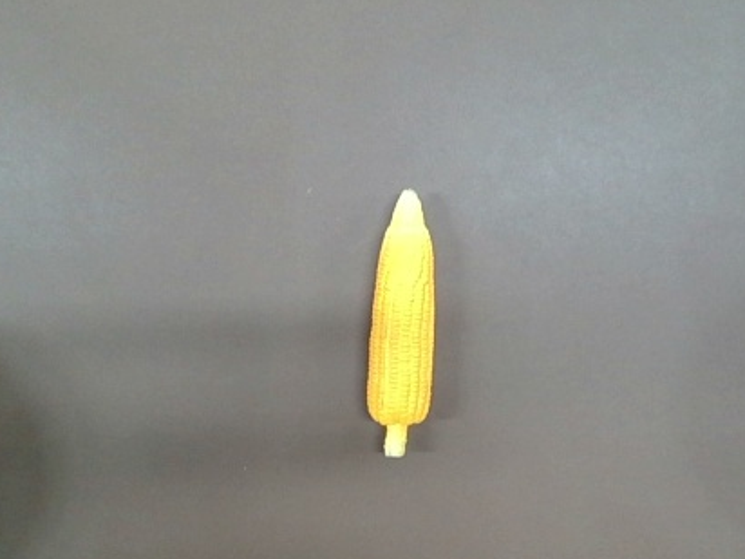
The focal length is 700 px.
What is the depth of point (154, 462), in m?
0.606
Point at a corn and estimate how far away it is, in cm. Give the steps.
Position in the image: (402, 337)
Edge pixels: (396, 457), (408, 189)
Apparent span = √((408 − 396)² + (457 − 189)²) = 268 px
Actual span ≈ 20.8 cm
Depth = focal length × actual span / apparent span = 700 × 20.8 / 268 = 54.3 cm
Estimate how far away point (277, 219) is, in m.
0.559
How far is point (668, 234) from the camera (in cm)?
54.7
